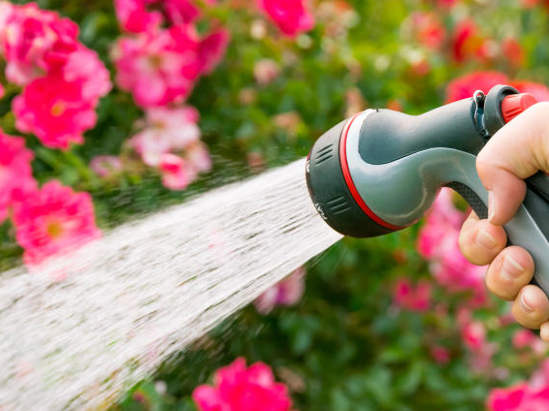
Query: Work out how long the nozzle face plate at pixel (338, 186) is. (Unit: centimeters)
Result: approx. 5.2 centimeters
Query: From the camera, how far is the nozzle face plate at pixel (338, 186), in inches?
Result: approx. 27.2 inches
